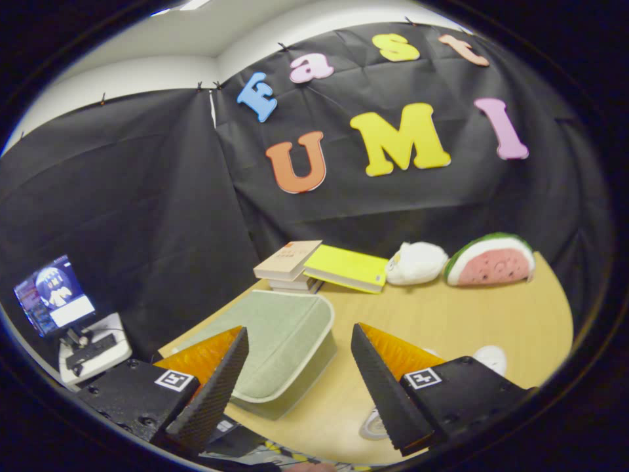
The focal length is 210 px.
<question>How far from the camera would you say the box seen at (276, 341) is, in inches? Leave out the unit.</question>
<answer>10.9</answer>
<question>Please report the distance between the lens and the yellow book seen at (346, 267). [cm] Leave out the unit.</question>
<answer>62.4</answer>
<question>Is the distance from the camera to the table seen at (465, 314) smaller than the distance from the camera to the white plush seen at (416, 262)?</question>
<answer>Yes.</answer>
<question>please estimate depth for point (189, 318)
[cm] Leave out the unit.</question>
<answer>84.3</answer>
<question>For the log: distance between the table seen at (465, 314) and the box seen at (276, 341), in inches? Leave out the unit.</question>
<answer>16.2</answer>
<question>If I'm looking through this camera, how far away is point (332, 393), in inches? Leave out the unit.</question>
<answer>10.4</answer>
